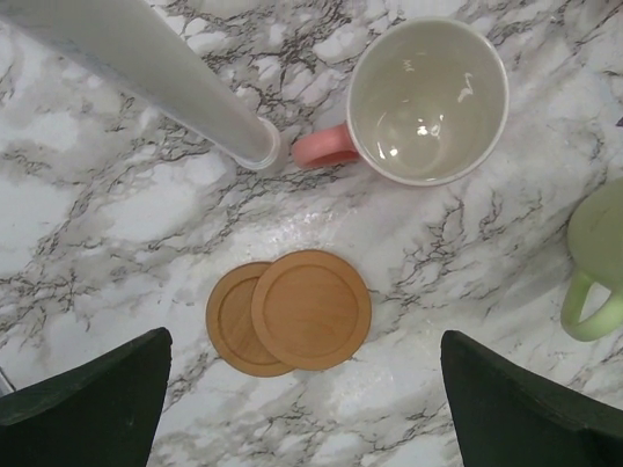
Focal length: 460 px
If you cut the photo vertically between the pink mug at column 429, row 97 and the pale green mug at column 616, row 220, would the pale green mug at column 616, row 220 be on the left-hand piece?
no

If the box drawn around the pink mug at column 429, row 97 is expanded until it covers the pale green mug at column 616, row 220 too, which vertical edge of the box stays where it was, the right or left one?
left

